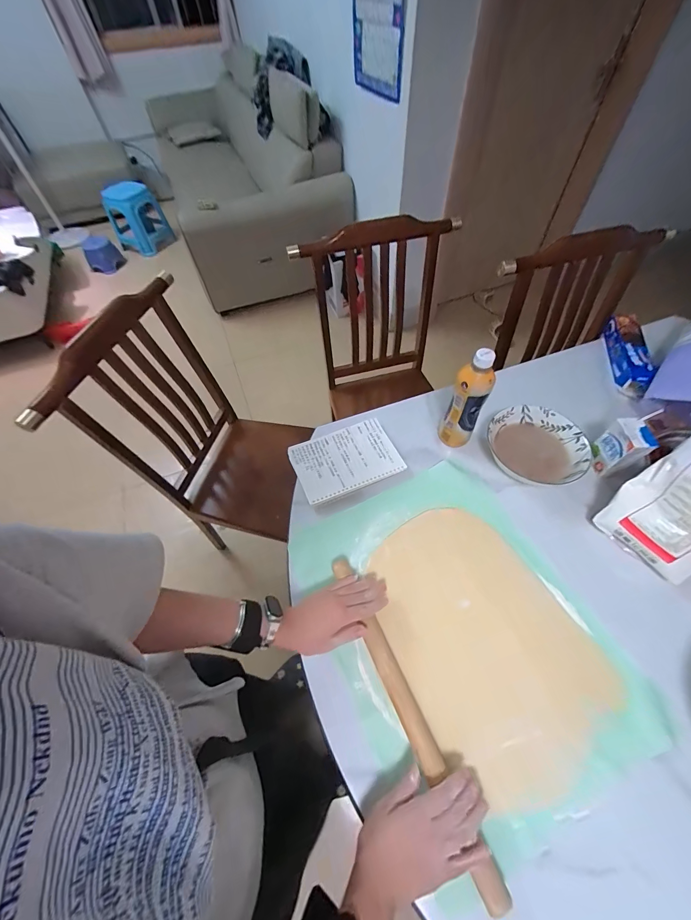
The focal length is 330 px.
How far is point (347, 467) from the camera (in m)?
0.662
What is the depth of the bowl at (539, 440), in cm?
64.5
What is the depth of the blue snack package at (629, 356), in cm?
77.0
